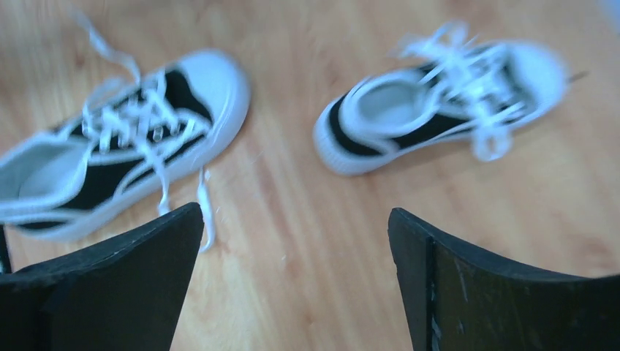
How far are the tips of the gripper jaws from the shoe seen at x=485, y=87? 22.5cm.
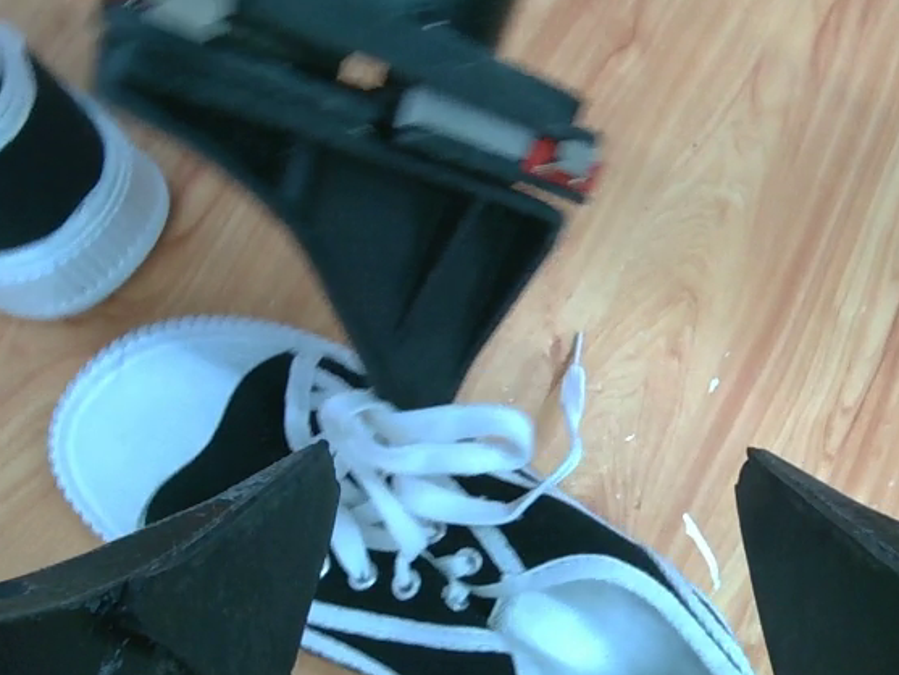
How far are the tips of the gripper jaws from the black-and-white sneaker seen at x=494, y=606? 8.2cm.
